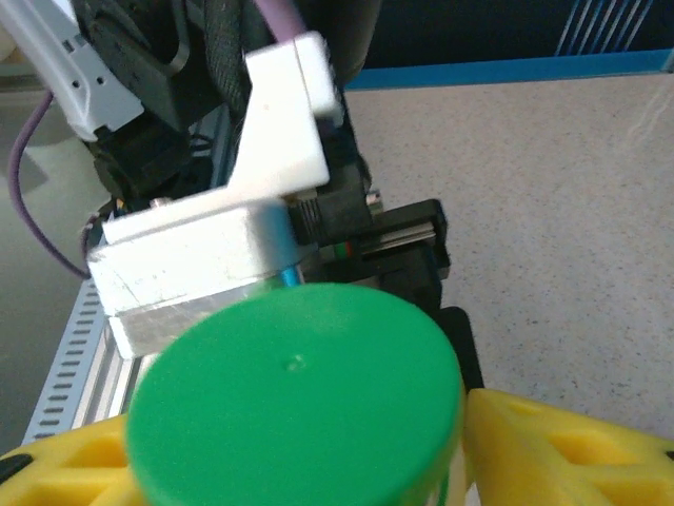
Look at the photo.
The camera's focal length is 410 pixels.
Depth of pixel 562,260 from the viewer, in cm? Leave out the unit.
43.5
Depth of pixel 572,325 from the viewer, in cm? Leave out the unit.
39.3
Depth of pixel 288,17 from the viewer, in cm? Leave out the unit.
8.6
